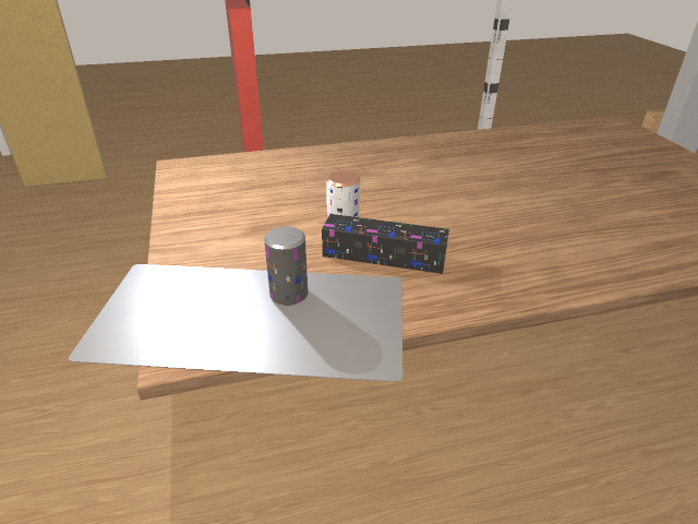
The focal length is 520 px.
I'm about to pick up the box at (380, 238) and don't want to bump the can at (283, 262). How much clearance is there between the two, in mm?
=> 97 mm
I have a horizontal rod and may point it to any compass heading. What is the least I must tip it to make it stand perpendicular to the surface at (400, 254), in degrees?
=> 0°
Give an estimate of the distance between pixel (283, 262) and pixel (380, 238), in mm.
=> 208 mm
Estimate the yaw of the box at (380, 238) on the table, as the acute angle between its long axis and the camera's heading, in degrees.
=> 77°
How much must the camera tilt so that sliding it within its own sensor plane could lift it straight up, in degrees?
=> 35°
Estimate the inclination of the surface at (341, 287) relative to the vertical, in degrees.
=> 90°
